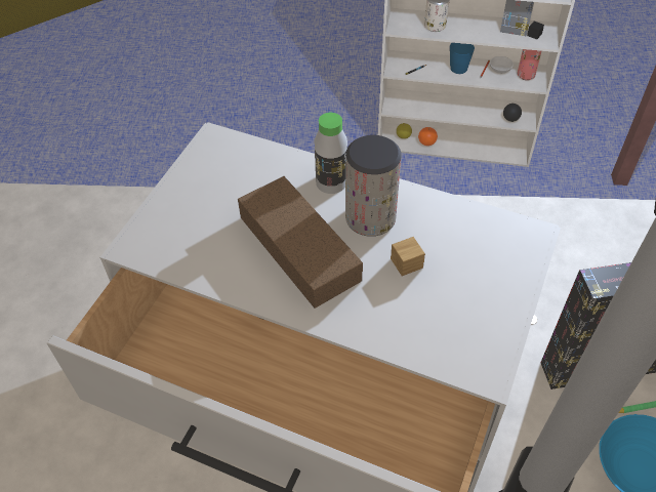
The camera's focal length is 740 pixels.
<question>What's the camera depth reading for the pen at (650, 405) in centimeters?</question>
<answer>129.3 cm.</answer>
<question>i need the depth for the cube at (407, 256)
Use centimeters.</question>
<answer>89.2 cm.</answer>
<question>So how far away from us is the box at (300, 241) in this picture in centimeters?</question>
<answer>89.8 cm.</answer>
<question>Which is closer to the camera if you compare the point at (639, 477) and the can at (372, 185)?</question>
<answer>The can at (372, 185).</answer>
<question>Camera-wise, the point at (530, 15) or the point at (549, 400), which is closer?</question>
<answer>The point at (549, 400).</answer>
<question>Would you say the point at (376, 446) sits under 200 cm away from the camera? Write 1 for yes and 0 for no.</question>
<answer>1</answer>
